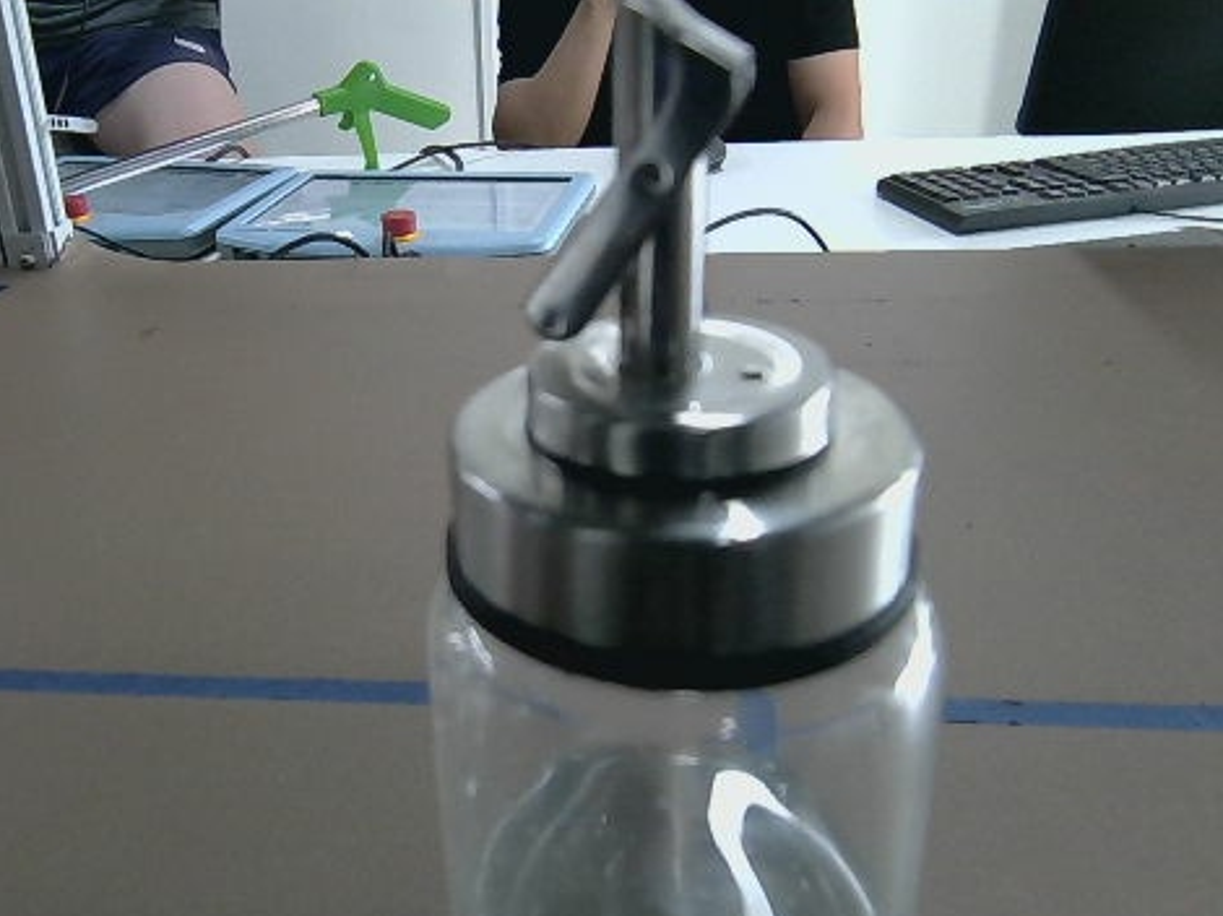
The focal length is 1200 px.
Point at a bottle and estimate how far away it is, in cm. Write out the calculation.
Position in the image: (685, 651)
Endpoints: (451, 524), (912, 524)
Size in pixels = 912 - 451 = 461 px
Real size ≈ 4.7 cm
Distance = focal length * real size / size in pixels = 1200 * 4.7 / 461 = 12.2 cm
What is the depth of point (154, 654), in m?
0.379
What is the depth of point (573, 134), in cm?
158.8
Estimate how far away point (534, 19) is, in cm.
159.9
